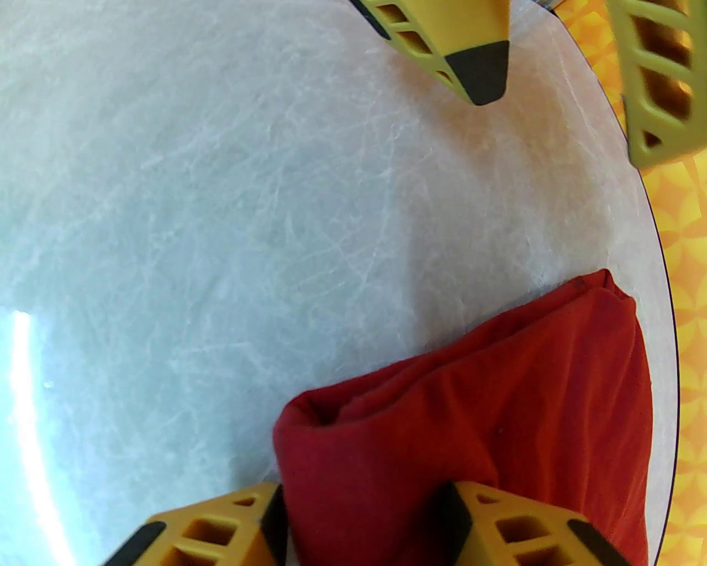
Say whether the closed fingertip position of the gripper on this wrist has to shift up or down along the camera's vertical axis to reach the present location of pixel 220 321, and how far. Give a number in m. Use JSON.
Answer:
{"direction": "up", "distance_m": 0.043}

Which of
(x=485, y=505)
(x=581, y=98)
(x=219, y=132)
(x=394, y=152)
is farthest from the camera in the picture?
(x=581, y=98)

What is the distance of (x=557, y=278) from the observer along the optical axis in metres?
0.173

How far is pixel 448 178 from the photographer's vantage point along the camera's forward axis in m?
0.155

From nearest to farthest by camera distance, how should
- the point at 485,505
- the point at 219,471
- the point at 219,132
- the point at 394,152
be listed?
the point at 485,505 < the point at 219,471 < the point at 219,132 < the point at 394,152

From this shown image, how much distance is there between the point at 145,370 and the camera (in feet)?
0.312

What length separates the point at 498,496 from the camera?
0.249 feet

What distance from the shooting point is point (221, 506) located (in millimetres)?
69

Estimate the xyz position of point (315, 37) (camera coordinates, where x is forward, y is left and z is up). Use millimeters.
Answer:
(145, 20, 130)

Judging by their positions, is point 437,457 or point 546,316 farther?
point 546,316

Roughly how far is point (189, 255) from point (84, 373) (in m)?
0.051

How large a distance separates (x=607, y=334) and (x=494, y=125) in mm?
127

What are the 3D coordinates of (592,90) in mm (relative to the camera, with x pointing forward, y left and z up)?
(288, -261, 233)

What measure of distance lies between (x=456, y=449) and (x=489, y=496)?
1.9 centimetres

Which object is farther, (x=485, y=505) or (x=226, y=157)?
(x=226, y=157)

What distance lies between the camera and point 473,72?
92 millimetres

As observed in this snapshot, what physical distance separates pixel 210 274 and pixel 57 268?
5.5cm

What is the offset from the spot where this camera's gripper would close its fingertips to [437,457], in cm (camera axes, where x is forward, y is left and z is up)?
(0.0, -1.9, 0.8)

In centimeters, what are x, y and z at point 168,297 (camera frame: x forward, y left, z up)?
(10.2, 5.7, 0.2)

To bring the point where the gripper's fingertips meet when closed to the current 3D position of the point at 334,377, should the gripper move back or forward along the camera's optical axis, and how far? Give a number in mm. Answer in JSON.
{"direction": "forward", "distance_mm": 28}

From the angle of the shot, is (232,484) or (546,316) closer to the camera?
(232,484)

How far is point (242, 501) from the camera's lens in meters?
0.074

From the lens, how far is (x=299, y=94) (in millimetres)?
134

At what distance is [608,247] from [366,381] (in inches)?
7.99

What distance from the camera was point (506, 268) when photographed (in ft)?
0.520

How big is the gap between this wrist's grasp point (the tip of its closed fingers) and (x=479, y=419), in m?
0.040
